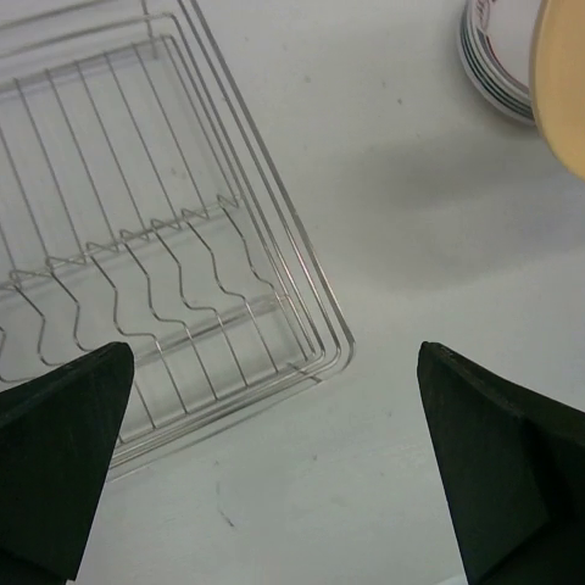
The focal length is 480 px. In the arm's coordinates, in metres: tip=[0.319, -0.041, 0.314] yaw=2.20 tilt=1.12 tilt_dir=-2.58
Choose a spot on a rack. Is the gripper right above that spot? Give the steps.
Rack: at (95, 200)
Where the gripper would land: (238, 391)
Offset right in the picture: about -0.145 m
Offset up in the picture: about 0.185 m
Picture right, in the arm's axes = (cos(yaw), sin(yaw)) = (cos(2.20), sin(2.20)) = (-0.589, 0.808)
Picture up, in the arm's axes = (-sin(yaw), cos(yaw)) = (-0.808, -0.589)
Move = offset right * picture right + offset up * picture up = -0.145 * (-0.589, 0.808) + 0.185 * (-0.808, -0.589) = (-0.064, -0.226) m
Target = tip + move = (0.319, -0.041) + (-0.064, -0.226) = (0.255, -0.267) m
Distance to move = sqrt((-0.064)^2 + (-0.226)^2) = 0.235 m
Lined up (within 0.02 m)? 0.235 >= 0.02, so no
